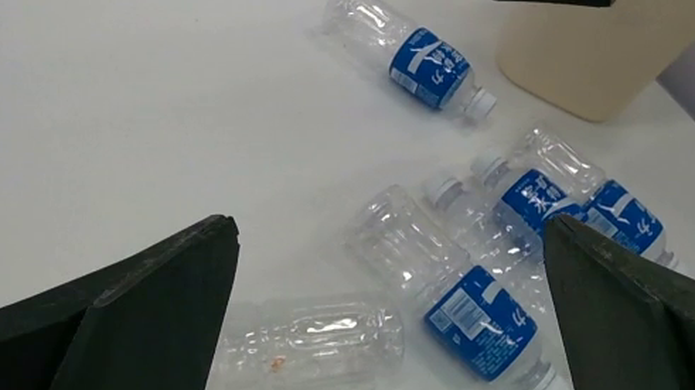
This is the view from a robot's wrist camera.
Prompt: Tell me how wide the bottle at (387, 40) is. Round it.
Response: Maybe 6 centimeters.

